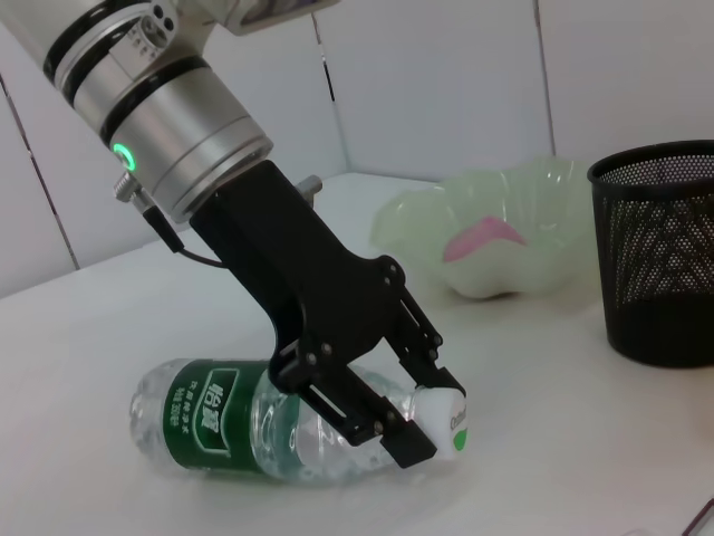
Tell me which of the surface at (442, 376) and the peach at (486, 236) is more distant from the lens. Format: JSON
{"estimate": "peach at (486, 236)"}

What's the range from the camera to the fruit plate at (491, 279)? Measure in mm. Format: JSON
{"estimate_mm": 470}

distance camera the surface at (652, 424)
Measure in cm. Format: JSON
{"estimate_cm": 32.8}

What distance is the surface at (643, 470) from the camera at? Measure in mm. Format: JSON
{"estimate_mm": 300}

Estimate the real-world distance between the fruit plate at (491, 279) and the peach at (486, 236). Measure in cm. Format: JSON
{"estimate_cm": 3.2}

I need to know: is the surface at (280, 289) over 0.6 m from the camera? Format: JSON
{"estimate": false}

